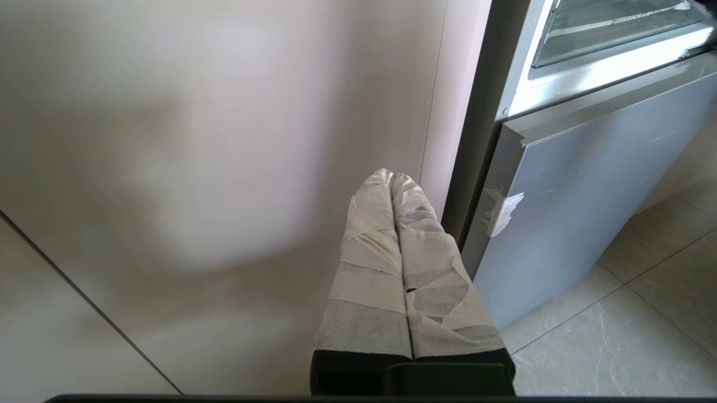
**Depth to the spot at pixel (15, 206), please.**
about 321 mm

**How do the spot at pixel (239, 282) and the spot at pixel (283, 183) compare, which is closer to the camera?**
the spot at pixel (283, 183)

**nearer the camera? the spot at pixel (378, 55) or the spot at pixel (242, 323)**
the spot at pixel (378, 55)

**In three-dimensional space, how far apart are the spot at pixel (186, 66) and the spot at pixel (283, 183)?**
about 171 mm

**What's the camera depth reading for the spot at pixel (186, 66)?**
about 314 mm

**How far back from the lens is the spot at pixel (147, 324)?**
about 495 mm

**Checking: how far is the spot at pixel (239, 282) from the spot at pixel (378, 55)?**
about 352 mm

